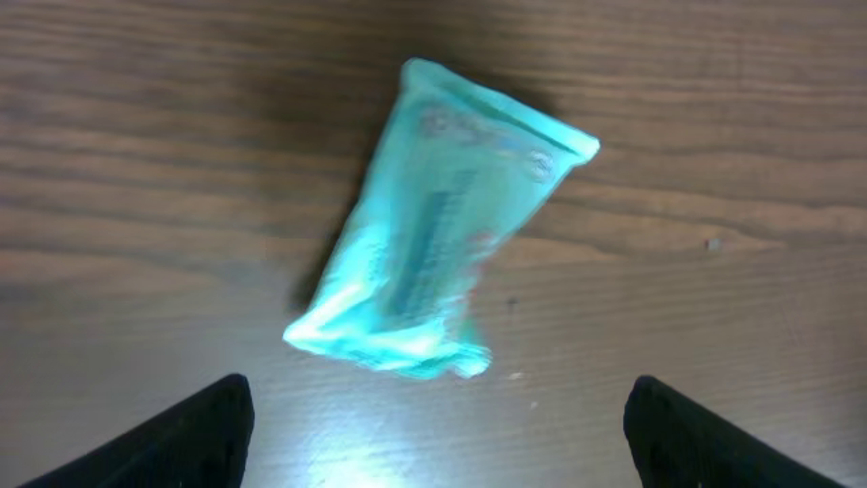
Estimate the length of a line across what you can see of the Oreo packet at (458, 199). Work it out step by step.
Actual span ≈ 12.1 cm
Edges: (381, 369), (505, 97)
Apparent span = √((505 − 381)² + (369 − 97)²) = 299 px
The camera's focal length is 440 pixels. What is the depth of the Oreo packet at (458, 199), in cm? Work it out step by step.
Distance = focal length × actual span / apparent span = 440 × 12.1 / 299 = 17.8 cm
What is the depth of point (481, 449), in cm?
20.8
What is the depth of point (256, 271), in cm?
18.4
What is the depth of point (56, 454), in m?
0.171
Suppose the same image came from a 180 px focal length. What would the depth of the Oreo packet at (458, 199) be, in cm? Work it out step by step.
Distance = focal length × actual span / apparent span = 180 × 12.1 / 299 = 7.3 cm
